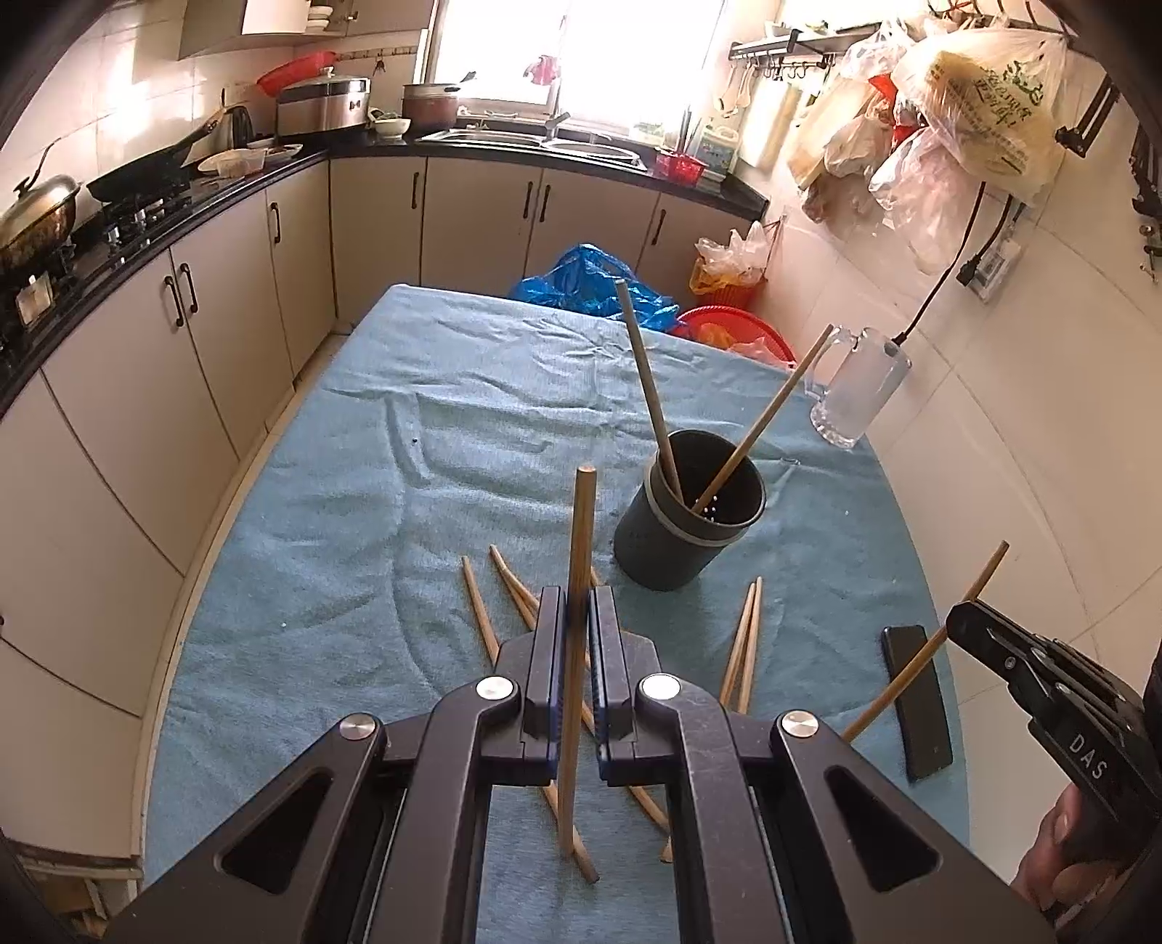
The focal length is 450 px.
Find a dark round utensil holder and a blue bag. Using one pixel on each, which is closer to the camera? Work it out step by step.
Dark round utensil holder: at (663, 545), depth ≈ 29.3 cm
Blue bag: at (582, 277), depth ≈ 87.7 cm
Depths: 29.3 < 87.7
Closer: dark round utensil holder
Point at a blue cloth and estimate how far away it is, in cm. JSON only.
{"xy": [441, 441], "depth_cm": 37.9}
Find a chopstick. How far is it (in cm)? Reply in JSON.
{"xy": [760, 424], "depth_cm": 29.4}
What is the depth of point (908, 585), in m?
0.398
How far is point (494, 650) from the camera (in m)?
0.271
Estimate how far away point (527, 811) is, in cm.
21.2
